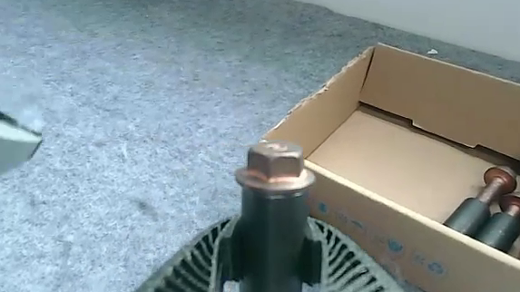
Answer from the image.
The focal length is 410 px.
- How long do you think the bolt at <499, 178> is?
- approximately 0.026 m
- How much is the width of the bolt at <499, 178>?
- approximately 0.018 m
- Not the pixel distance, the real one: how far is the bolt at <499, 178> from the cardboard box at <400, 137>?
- approximately 0.079 m
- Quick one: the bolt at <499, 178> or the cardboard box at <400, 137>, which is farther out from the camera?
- the cardboard box
